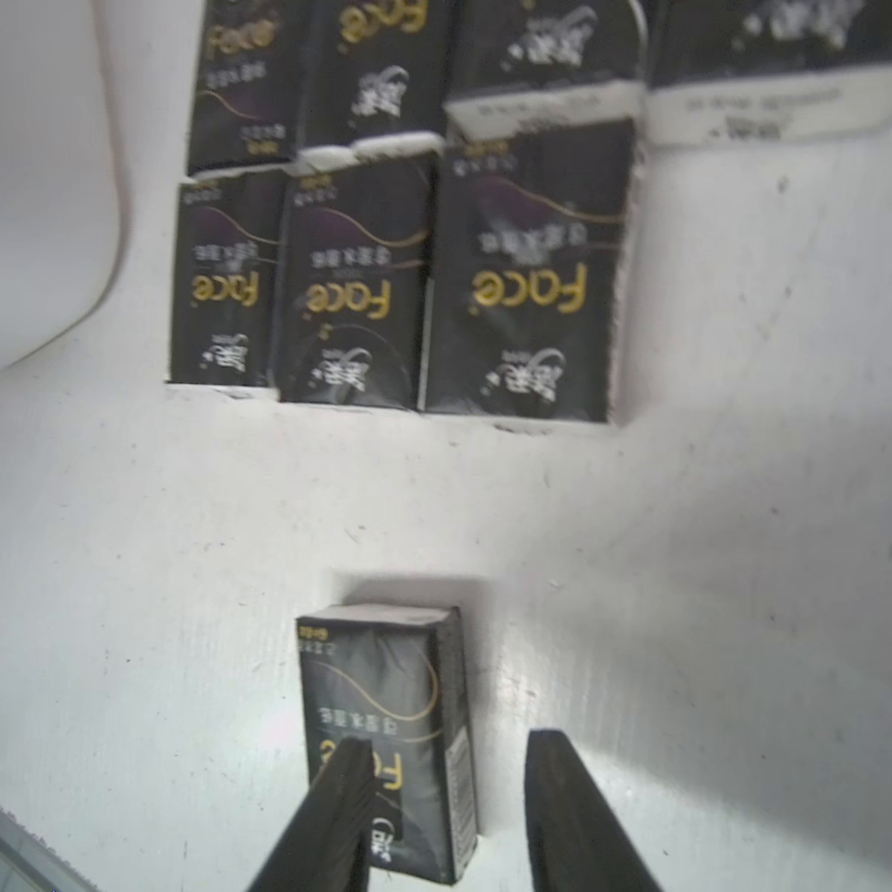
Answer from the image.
Query: Which direction, left or right, aligns the end effector with the storage box at (537, 196)?
Result: right
Query: Work out how far the storage box at (537, 196) is from the camera's viewpoint.
Result: 10.9 cm
